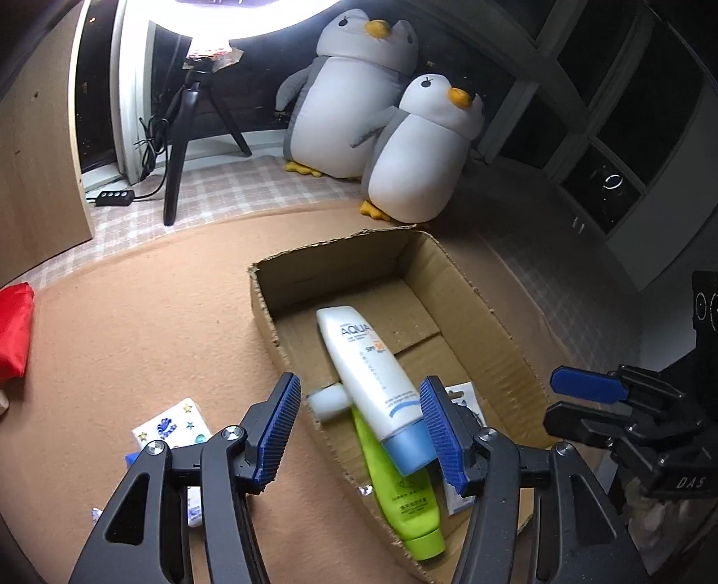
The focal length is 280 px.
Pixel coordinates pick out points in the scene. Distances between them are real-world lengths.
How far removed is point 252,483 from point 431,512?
15.3cm

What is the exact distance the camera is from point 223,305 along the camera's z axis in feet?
0.730

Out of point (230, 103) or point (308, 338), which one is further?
point (230, 103)

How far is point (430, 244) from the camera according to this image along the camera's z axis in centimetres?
25.5

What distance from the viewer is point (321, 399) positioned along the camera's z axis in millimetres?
192

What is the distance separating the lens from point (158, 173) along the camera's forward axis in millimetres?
286

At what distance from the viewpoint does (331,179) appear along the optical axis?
38.5cm

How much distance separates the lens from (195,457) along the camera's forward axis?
6.4 cm

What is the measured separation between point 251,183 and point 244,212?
0.227 feet

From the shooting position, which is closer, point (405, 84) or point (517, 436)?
point (517, 436)

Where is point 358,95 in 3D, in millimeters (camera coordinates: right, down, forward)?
(-2, -270, 278)

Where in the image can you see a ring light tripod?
(179, 148)

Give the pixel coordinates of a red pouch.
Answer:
(14, 332)

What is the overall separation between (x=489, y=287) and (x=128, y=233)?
18.32 inches

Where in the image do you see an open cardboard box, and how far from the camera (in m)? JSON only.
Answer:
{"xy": [466, 287], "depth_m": 0.237}

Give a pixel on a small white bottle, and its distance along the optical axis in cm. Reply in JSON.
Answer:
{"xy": [330, 399], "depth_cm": 19.3}

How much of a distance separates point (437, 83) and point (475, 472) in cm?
32.8

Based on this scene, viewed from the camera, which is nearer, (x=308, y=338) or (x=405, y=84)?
(x=308, y=338)

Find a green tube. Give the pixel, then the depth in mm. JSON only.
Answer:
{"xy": [404, 489], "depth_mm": 160}

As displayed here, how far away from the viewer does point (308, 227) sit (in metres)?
0.306

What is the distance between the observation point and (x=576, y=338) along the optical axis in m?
0.366

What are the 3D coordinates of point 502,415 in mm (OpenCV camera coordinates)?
(137, 106, 227)

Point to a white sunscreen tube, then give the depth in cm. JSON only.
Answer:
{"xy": [368, 373], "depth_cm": 18.6}
